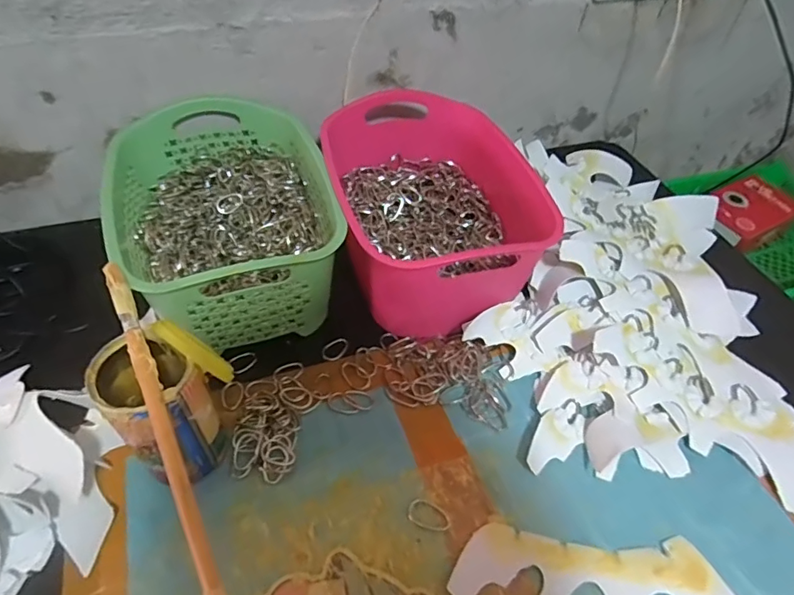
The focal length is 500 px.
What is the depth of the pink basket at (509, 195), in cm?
54.1
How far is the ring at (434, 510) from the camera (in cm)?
38.4
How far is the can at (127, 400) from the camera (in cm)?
36.0
